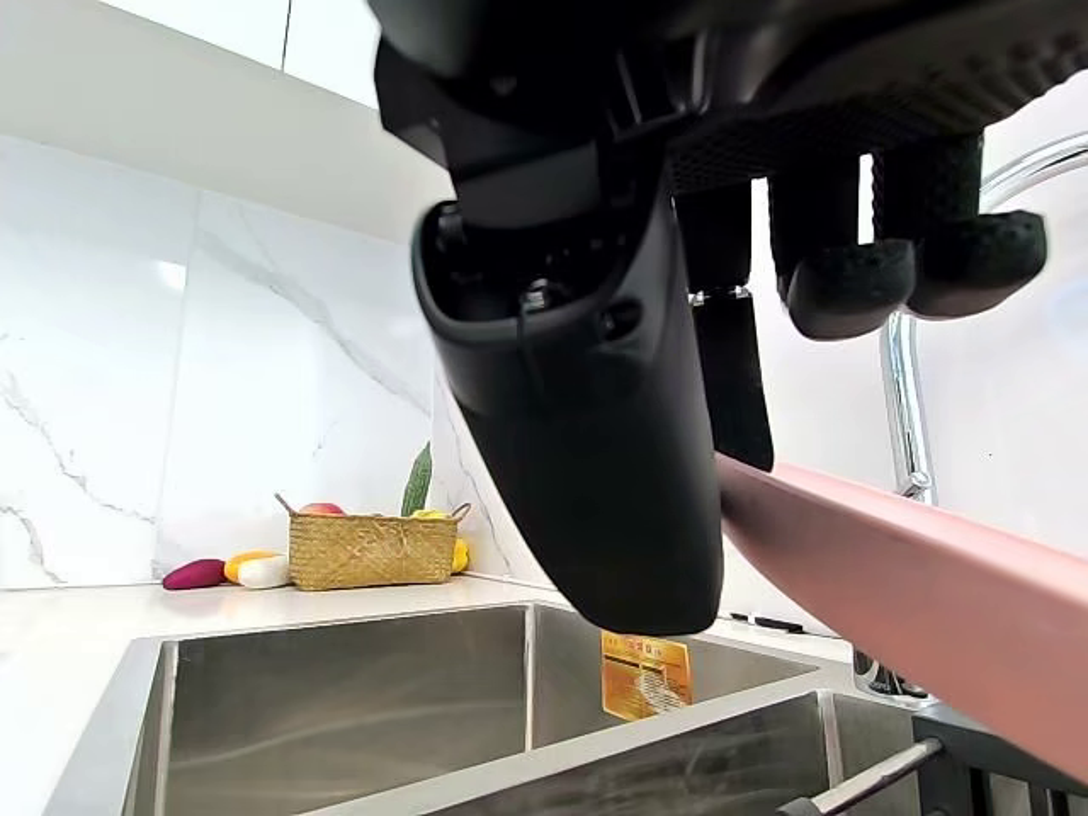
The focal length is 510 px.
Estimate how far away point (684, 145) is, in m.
0.060
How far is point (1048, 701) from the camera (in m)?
0.064
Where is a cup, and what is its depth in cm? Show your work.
Location: (918, 578)
Edges: (879, 661), (961, 519)
Size in the image = sqrt((961 - 879)^2 + (661 - 519)^2) = 164 px
Actual size ≈ 2.5 cm
Distance = focal length * actual size / size in the image = 510 * 2.5 / 164 = 7.8 cm
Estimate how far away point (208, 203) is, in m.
0.993
